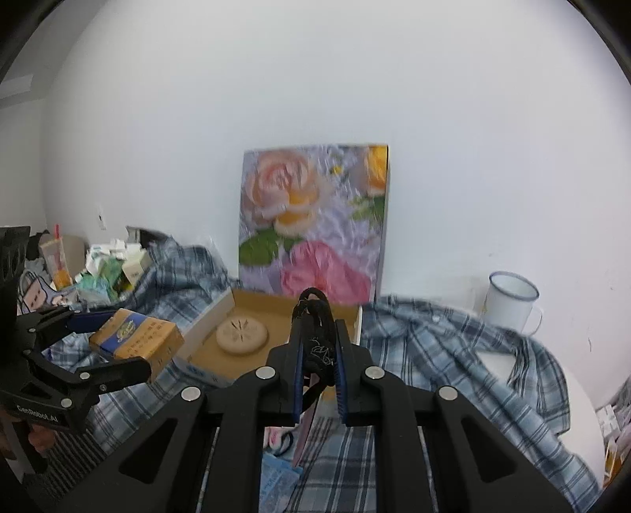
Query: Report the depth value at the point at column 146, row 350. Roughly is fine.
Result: 12 cm
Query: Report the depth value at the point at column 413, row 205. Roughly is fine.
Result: 41 cm
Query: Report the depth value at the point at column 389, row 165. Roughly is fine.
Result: 40 cm
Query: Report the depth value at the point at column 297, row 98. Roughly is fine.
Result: 40 cm
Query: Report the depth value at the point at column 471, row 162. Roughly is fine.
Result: 35 cm
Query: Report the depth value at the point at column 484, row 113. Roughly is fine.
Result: 30 cm
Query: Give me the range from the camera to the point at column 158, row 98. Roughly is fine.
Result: 48 cm
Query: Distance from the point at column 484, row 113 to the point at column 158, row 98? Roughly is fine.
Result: 83 cm
